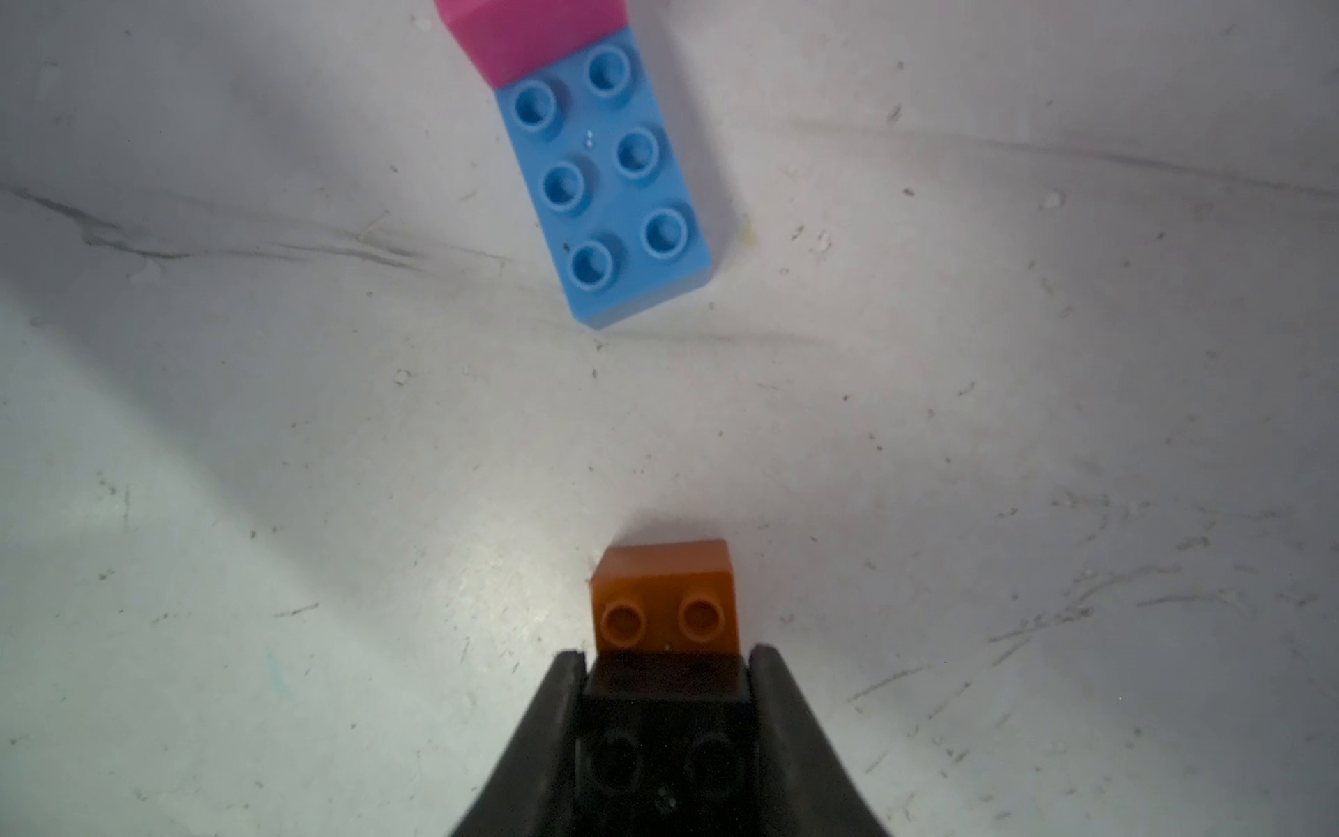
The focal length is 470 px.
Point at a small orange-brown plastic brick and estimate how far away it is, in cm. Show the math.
Position in the image: (662, 591)
Edges: (592, 605), (734, 596)
Span in pixels = √((734 - 592)² + (605 - 596)²) = 142 px
Actual span ≈ 3.1 cm
Depth = focal length · actual span / span in pixels = 470 · 3.1 / 142 = 10.3 cm
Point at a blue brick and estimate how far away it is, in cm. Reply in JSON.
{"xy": [583, 120], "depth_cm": 9.7}
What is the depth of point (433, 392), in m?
0.123
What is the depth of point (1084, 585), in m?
0.115
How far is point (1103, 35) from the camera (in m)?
0.108
